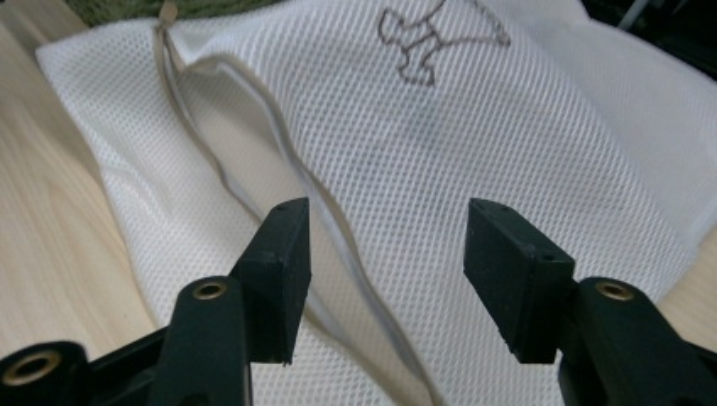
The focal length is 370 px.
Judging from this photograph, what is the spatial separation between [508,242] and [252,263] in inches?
2.14

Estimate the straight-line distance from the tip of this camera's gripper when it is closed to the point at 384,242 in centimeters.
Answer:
6.9

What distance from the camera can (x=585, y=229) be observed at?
0.210 meters

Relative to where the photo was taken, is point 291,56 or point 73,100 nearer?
point 291,56

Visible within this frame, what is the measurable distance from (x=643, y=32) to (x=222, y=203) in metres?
1.593

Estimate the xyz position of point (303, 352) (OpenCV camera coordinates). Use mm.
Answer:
(-29, 79, 194)

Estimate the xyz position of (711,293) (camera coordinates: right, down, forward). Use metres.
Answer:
(0.222, 0.057, 0.230)

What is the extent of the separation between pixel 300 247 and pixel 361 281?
9.5 cm

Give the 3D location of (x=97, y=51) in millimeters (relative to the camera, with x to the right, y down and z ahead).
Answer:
(-176, -102, 246)

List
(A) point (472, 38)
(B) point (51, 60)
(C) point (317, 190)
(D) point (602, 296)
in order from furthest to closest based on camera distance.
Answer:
(B) point (51, 60) > (A) point (472, 38) > (C) point (317, 190) > (D) point (602, 296)

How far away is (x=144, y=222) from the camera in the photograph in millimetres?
228

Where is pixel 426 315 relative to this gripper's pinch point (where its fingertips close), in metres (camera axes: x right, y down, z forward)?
(0.024, 0.048, 0.064)

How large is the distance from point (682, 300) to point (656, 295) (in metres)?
0.026

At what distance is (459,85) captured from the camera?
0.200m

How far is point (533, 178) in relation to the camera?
0.674 ft

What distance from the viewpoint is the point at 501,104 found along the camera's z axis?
0.203 metres

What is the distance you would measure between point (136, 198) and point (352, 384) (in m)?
0.176

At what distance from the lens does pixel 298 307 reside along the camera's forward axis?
8.4 cm

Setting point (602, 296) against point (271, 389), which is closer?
point (602, 296)

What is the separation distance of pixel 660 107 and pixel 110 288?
1.366 feet

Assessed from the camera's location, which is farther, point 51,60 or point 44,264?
point 51,60

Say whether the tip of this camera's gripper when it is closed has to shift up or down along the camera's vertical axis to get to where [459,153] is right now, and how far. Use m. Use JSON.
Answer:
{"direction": "up", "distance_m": 0.033}

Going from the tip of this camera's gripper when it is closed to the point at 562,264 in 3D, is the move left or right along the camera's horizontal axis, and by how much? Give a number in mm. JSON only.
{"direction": "right", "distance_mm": 31}

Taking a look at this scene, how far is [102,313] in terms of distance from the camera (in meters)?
0.204

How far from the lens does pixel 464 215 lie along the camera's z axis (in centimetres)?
19.3

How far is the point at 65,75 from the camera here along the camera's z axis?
0.811ft

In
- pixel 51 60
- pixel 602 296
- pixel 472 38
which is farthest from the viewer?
pixel 51 60
